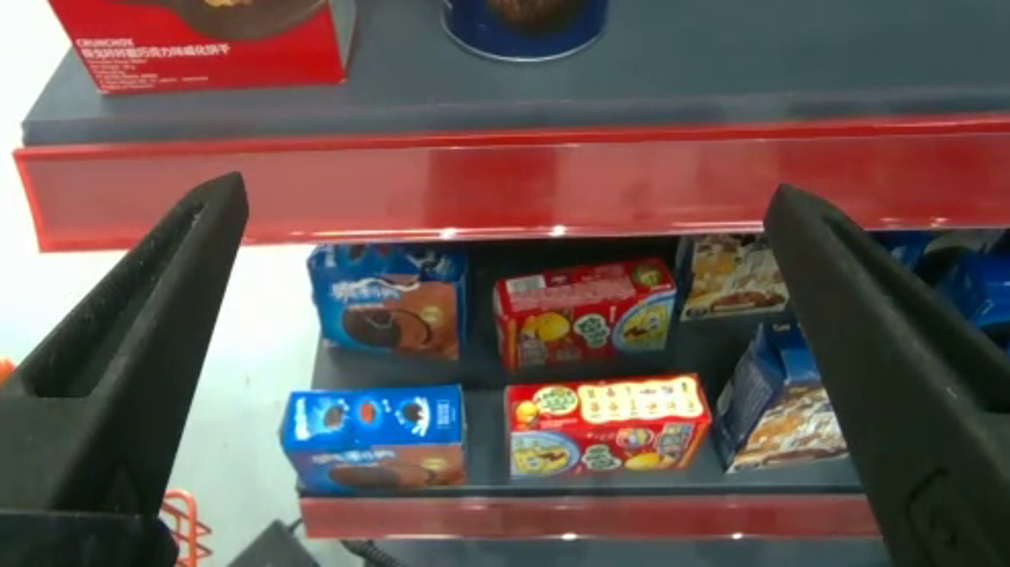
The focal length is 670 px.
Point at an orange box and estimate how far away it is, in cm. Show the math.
Pixel: (600, 425)
Edges: (509, 432), (711, 419)
Size in the image = √((711 − 509)² + (432 − 419)²) = 202 px
True size ≈ 14.7 cm
Depth = focal length × true size / size in the image = 670 × 14.7 / 202 = 48.8 cm
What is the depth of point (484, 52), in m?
0.257
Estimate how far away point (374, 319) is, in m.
0.602
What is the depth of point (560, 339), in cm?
58.1
